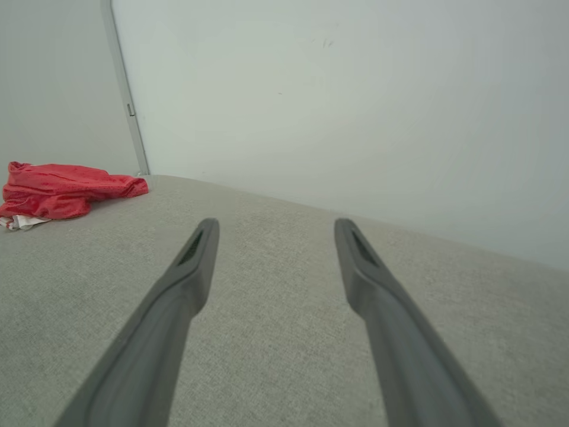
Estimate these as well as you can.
Input: So how far away from us is the garment near (63,193) in this picture? Measure in centimeters. Answer in JSON.
Output: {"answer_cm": 42.1}
Input: which is nearer, point (521,241) or point (80,77)
Answer in JSON.
Output: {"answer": "point (521,241)"}
Input: How far does the camera sit from point (306,213)? Measure in centimeters. Answer in JSON.
Output: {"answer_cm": 45.8}
Input: What distance is point (193,154) from the camera at? Measure in centimeters. Answer in JSON.
Output: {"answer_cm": 83.2}
Input: Nearer to camera: point (211,212), or point (98,80)? Answer in JSON.
Output: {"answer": "point (211,212)"}
